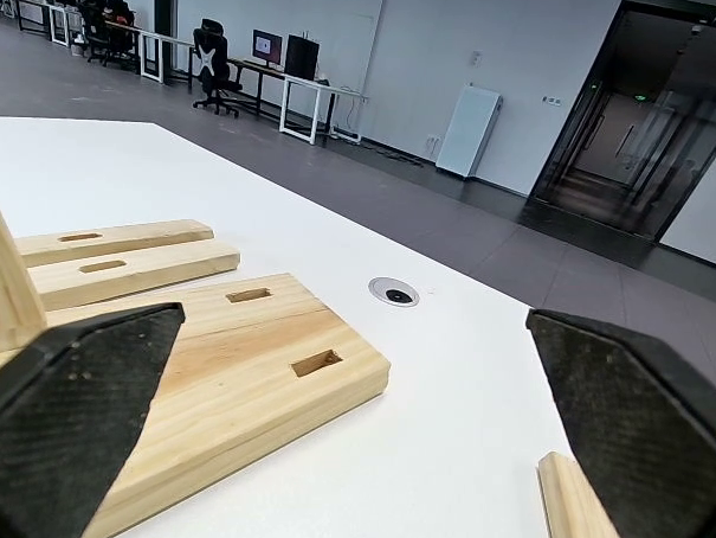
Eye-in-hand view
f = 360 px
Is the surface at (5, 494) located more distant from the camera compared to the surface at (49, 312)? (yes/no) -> no
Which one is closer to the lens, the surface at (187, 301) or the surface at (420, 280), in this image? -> the surface at (187, 301)
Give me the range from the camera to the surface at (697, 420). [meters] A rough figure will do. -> about 0.05 m
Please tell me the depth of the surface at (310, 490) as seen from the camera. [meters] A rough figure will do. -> about 0.18 m
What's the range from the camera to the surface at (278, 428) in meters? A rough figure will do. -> about 0.19 m
